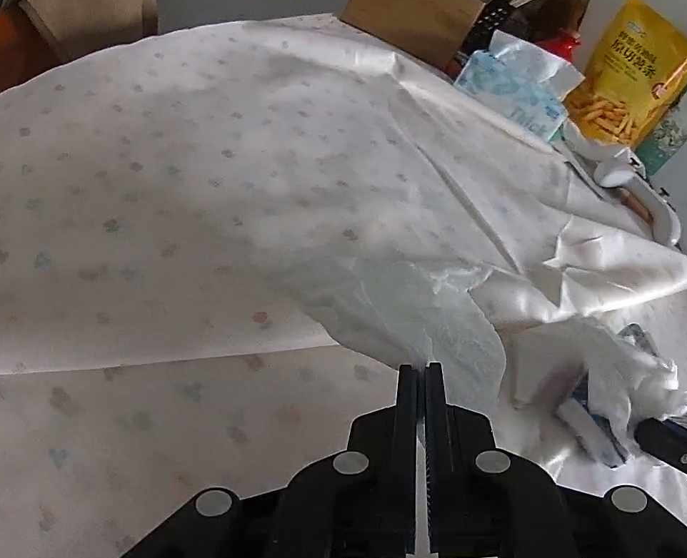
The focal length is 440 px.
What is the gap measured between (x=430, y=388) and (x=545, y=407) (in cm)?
14.1

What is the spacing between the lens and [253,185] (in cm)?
23.5

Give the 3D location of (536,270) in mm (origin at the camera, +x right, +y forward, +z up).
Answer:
(136, 289, 6)

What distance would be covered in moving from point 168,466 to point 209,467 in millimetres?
15

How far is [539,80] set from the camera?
467 mm

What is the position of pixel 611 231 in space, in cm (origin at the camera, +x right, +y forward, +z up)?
(25.3, 36.0, 4.5)

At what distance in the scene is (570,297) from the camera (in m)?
0.27

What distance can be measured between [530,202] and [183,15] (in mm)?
1234

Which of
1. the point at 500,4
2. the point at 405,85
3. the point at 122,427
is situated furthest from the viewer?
the point at 500,4

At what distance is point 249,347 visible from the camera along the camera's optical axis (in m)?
0.17

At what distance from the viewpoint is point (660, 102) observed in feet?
1.95

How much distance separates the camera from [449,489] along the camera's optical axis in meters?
0.07

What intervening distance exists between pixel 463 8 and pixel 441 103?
160 millimetres

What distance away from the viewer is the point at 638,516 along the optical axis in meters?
0.05

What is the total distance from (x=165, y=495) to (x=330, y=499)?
8.7 centimetres

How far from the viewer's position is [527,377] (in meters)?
0.21

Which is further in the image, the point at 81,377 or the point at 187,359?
the point at 187,359

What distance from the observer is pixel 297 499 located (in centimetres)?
6.9

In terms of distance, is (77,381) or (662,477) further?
(662,477)

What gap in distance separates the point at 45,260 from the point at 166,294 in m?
0.06

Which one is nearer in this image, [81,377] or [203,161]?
[81,377]

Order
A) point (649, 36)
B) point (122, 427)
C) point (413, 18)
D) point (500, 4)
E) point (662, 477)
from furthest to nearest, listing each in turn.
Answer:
1. point (500, 4)
2. point (649, 36)
3. point (413, 18)
4. point (662, 477)
5. point (122, 427)

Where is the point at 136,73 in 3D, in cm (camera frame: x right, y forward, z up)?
(-14.8, 25.5, 13.6)
